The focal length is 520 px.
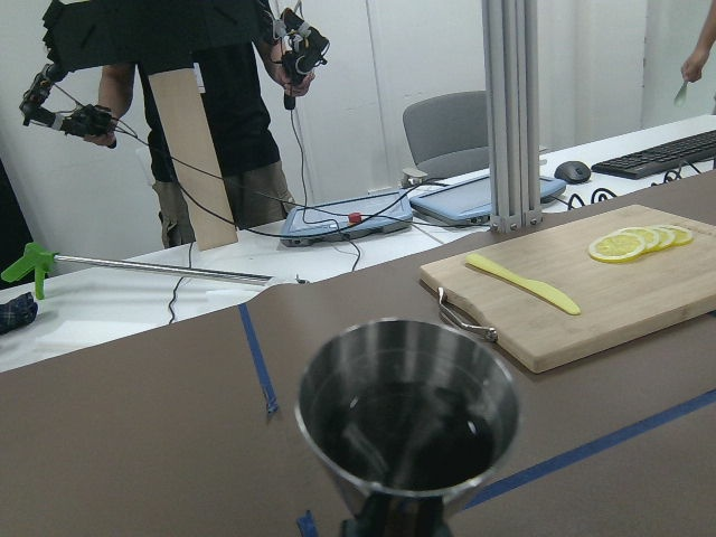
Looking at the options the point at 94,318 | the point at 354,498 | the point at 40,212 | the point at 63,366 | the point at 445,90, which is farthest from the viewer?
the point at 445,90

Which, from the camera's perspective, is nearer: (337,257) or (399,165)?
(337,257)

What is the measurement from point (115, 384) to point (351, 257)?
56.8cm

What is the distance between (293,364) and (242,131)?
3.655ft

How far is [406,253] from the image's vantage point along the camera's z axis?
1009 mm

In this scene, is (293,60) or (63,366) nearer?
(63,366)

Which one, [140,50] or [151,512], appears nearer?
[151,512]

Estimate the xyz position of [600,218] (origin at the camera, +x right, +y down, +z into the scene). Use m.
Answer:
(0.318, -0.070, 0.684)

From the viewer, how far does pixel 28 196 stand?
86.42 inches

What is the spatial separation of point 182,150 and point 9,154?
56.75 inches

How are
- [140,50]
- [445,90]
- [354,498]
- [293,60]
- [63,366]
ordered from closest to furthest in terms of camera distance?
[354,498] < [63,366] < [140,50] < [293,60] < [445,90]

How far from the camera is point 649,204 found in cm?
74.7

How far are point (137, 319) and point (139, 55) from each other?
558 millimetres

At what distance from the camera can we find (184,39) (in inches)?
42.52

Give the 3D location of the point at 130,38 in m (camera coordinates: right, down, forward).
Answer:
(-0.468, -0.478, 1.065)

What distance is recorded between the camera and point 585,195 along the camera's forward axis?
1.15 m

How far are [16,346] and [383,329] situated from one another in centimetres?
90.0

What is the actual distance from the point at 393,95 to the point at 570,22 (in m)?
0.91

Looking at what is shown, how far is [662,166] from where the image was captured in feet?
3.98

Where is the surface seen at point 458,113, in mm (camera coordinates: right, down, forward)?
(435, -692, 2278)

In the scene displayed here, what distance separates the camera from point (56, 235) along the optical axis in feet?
7.50

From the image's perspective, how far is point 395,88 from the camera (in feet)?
8.60

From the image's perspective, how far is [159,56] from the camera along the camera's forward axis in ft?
3.55
